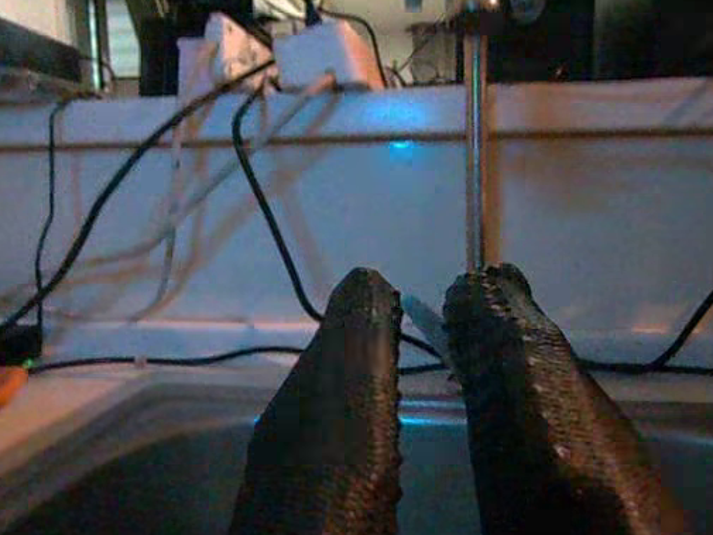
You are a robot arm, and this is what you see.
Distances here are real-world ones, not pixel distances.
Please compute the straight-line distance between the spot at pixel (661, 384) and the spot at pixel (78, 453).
The distance from the spot at pixel (661, 384) to the spot at pixel (78, 453) is 41.0 centimeters.
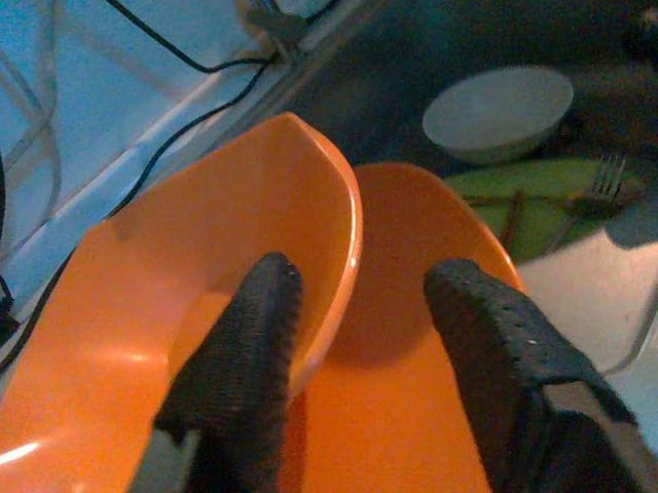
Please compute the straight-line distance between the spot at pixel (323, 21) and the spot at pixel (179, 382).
The distance from the spot at pixel (323, 21) to the spot at pixel (179, 382) is 55.6 centimeters.
